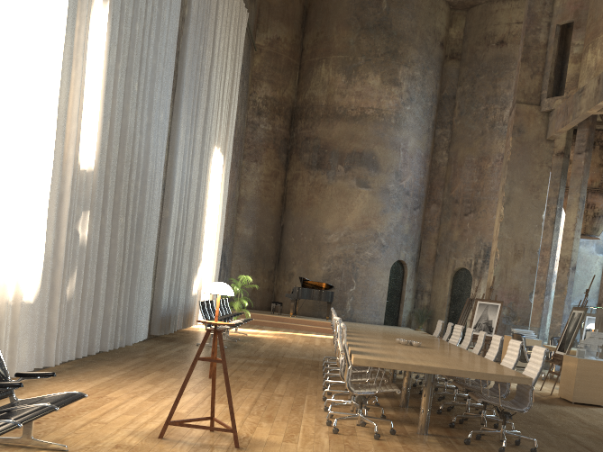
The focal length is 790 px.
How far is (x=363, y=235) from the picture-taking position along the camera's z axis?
2657 centimetres

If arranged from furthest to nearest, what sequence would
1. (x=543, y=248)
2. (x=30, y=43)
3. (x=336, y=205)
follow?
(x=336, y=205) > (x=543, y=248) > (x=30, y=43)

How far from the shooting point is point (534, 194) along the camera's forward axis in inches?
789

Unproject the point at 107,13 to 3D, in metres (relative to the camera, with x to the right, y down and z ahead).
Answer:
(-2.31, -2.51, 10.16)

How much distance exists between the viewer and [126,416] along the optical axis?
6.93 metres

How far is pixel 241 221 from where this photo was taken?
88.6 ft

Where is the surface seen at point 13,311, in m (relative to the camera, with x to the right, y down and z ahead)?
(-2.83, 0.84, 7.90)

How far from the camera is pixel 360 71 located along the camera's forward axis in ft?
88.6

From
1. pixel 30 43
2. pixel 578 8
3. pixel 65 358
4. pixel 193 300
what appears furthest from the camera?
pixel 578 8

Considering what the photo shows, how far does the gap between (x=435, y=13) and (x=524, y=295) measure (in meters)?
12.0

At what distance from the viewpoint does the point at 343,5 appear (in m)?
27.4

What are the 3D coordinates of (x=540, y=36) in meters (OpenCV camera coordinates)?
(5.96, -4.67, 20.44)

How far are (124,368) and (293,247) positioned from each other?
17406 mm

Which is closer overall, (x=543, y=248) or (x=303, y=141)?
(x=543, y=248)

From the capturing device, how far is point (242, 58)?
23.1 m

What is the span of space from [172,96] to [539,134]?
9644 mm

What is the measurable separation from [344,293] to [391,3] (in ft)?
31.4

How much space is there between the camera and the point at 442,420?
8683 mm

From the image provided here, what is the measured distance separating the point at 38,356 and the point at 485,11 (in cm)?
2302

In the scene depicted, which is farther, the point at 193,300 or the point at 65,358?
the point at 193,300

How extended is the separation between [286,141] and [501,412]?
21.6 metres

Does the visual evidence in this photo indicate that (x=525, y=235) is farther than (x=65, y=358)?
Yes

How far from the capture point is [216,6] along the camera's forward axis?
59.7 feet
